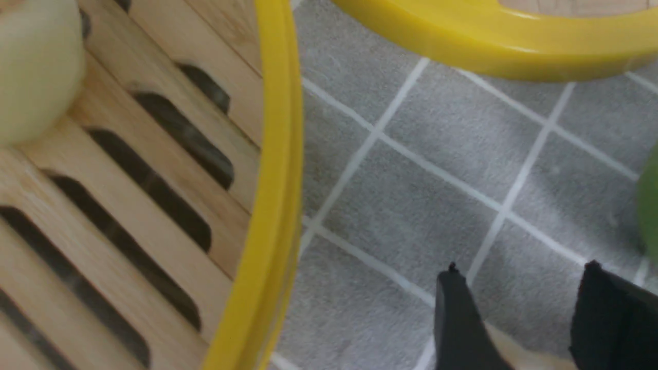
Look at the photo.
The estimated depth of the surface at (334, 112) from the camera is 16.0 cm.
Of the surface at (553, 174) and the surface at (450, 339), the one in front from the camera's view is the surface at (450, 339).
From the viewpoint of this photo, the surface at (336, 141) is 15.7 cm away.
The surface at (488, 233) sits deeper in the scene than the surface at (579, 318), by 3.9 cm.
